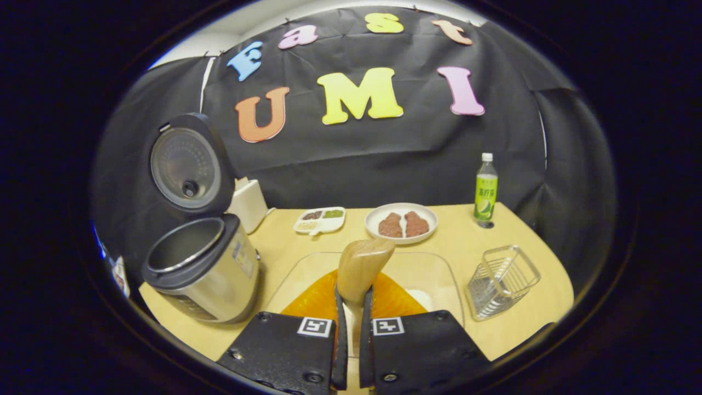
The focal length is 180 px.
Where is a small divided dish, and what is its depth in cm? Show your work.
Location: (320, 219)
Edge pixels: (294, 225), (344, 218)
Apparent size = sqrt((344 - 294)**2 + (225 - 218)**2) = 50 px
Real size ~ 17.2 cm
Distance = focal length * real size / apparent size = 180 * 17.2 / 50 = 61.9 cm
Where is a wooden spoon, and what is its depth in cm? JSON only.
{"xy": [363, 262], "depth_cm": 9.7}
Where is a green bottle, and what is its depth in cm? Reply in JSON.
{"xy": [485, 188], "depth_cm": 38.6}
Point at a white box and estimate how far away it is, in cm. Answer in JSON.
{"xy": [247, 203], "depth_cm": 54.5}
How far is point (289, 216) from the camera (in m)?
0.66
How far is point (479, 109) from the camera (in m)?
0.53
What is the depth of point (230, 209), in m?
0.49
